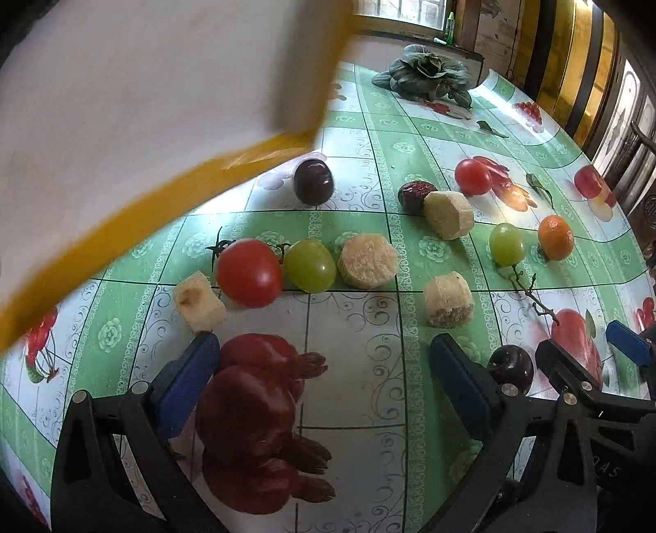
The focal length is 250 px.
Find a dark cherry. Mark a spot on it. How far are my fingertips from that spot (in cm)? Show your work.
Where the fingertips would meet: pixel (324, 333), depth ~ 13.1 cm
Dark cherry: pixel (313, 176), depth ~ 14.4 cm
Ahead = object depth - fingertip depth = 14.4 - 13.1 = 1.3 cm
Right of the fingertips ~ -0.7 cm
Down from the fingertips ~ -8.9 cm
Total distance = sqrt(ahead**2 + right**2 + down**2) = sqrt(1.3**2 + (-0.7)**2 + (-8.9)**2) = 9.0 cm
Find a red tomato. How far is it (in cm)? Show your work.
Position in the image: (249, 274)
Opposite edges: (231, 244), (268, 304)
Size in pixels = sqrt((268 - 231)**2 + (304 - 244)**2) = 70 px
Physical size ~ 3.3 cm
Depth = focal length * physical size / size in pixels = 250 * 3.3 / 70 = 11.8 cm
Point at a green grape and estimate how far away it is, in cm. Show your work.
Position in the image: (308, 263)
Opposite edges: (295, 243), (325, 290)
Size in pixels = sqrt((325 - 295)**2 + (290 - 243)**2) = 56 px
Physical size ~ 2.7 cm
Depth = focal length * physical size / size in pixels = 250 * 2.7 / 56 = 12.1 cm
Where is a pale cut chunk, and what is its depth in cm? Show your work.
Position in the image: (367, 263)
Opposite edges: (340, 273), (393, 247)
Size in pixels = sqrt((393 - 340)**2 + (273 - 247)**2) = 59 px
Physical size ~ 3.1 cm
Depth = focal length * physical size / size in pixels = 250 * 3.1 / 59 = 13.1 cm
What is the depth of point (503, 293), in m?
0.128
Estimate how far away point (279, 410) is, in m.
0.096
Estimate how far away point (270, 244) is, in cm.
14.7
